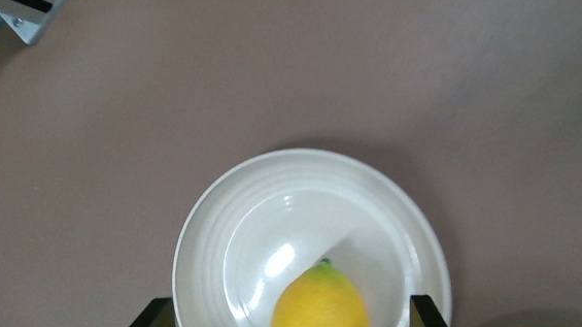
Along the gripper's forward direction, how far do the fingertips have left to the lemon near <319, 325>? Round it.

5 centimeters.

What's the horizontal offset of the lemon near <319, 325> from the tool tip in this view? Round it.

1 centimeter right.

